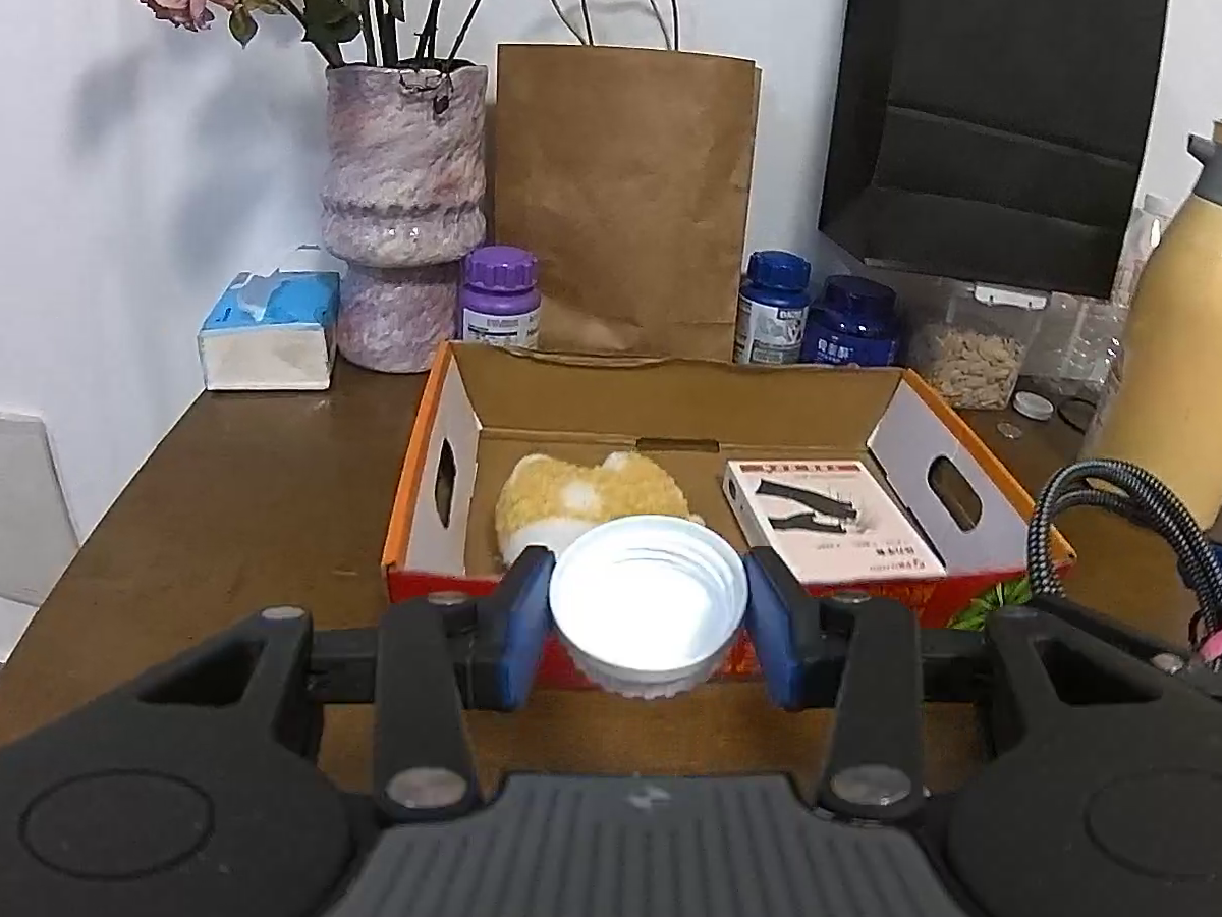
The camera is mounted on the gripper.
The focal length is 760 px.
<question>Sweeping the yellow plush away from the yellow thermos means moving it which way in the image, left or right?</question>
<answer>Left.</answer>
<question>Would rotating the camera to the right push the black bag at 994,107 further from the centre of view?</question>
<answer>No.</answer>
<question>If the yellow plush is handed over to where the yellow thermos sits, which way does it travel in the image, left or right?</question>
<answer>Right.</answer>
